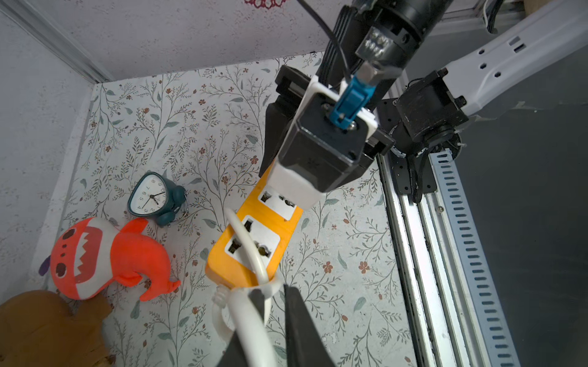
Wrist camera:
the orange shark toy at pixel x=99, y=255 ahead of fingertips along the approach axis	19.0 centimetres
the white dial at pixel x=149, y=198 distance from fingertips	40.0 centimetres
end effector lateral offset to the orange shark toy at pixel x=99, y=255	Left 29.9 centimetres
